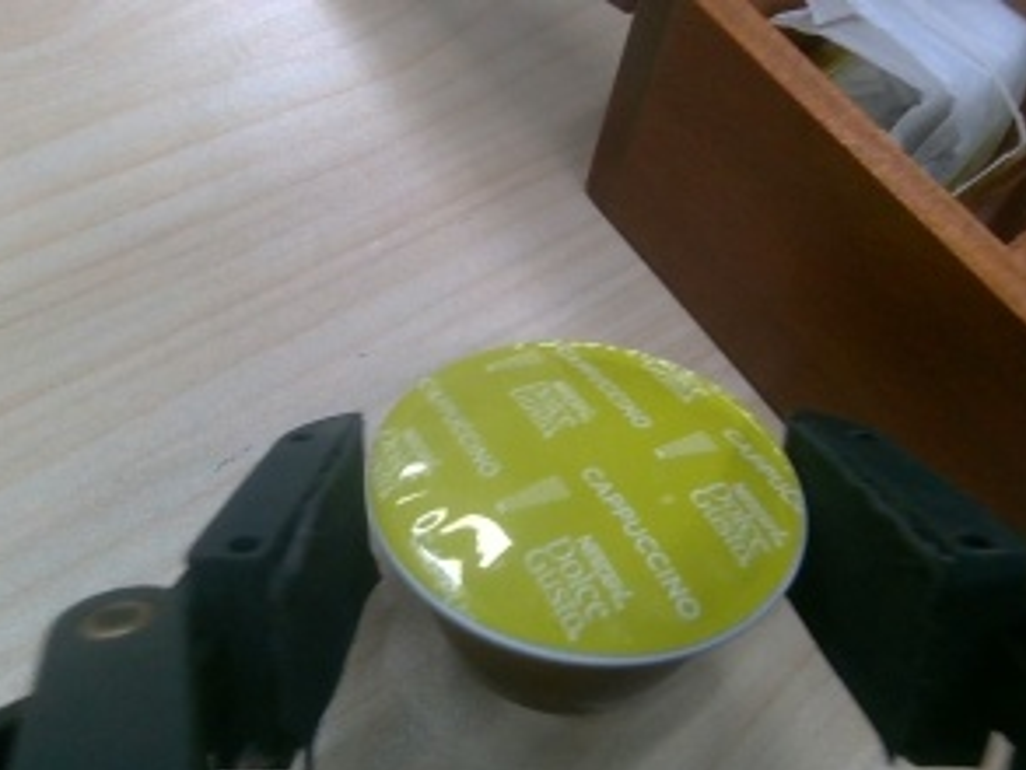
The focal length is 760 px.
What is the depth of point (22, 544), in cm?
11.6
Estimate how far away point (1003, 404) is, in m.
0.097
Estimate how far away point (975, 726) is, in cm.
7.1
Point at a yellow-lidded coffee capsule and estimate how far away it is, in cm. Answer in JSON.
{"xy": [583, 498], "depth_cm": 7.7}
